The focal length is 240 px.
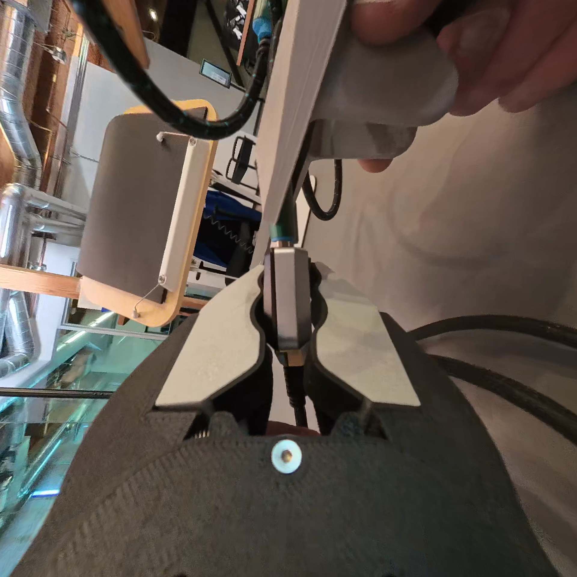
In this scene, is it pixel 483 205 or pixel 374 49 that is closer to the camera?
pixel 374 49

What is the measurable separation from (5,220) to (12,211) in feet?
0.340

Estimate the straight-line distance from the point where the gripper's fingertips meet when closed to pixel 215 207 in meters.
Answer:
1.968

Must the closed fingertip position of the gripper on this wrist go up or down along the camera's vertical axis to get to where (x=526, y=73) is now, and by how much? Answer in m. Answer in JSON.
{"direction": "up", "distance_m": 0.072}

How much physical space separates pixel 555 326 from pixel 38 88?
5.069 meters

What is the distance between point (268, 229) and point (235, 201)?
65.19 inches

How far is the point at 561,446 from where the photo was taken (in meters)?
0.091

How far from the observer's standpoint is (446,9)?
7.2cm

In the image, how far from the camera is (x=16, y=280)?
215.7 centimetres

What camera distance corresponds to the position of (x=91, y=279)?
0.418m

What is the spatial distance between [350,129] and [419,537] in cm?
13.3

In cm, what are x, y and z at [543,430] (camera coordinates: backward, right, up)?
(-9.7, 10.2, -5.7)

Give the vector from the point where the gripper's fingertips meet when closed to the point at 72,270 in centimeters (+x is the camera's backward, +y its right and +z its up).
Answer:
(-322.9, -301.2, 24.3)

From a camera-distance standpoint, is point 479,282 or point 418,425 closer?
point 418,425

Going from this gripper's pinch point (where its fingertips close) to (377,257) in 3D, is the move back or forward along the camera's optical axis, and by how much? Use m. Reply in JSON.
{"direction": "forward", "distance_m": 0.065}

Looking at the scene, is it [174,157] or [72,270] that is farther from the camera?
[72,270]

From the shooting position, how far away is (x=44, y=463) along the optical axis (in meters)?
4.323

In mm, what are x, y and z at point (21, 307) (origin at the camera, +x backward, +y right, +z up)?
(-2834, -3123, -223)

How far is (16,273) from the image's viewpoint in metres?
2.149

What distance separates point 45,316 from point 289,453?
4.639m

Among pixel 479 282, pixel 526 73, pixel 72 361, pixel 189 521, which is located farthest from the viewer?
pixel 72 361

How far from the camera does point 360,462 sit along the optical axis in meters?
0.048

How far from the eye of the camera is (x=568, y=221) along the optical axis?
10.2 centimetres

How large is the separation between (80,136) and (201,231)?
3390 millimetres

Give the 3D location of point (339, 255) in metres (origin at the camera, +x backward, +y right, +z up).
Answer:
(-0.264, 0.056, 0.036)

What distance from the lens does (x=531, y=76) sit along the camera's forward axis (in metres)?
0.094

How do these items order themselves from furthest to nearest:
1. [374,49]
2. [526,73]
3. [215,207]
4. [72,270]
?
[72,270] > [215,207] > [526,73] > [374,49]
